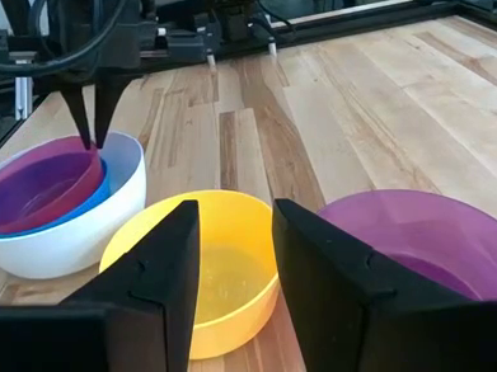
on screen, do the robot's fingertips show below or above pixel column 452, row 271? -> above
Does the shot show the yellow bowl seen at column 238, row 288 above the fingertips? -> no
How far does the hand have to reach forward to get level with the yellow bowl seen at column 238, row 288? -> 5.0 in
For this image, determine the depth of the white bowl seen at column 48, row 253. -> 11.7 in
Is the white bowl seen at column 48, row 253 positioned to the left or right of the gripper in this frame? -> left
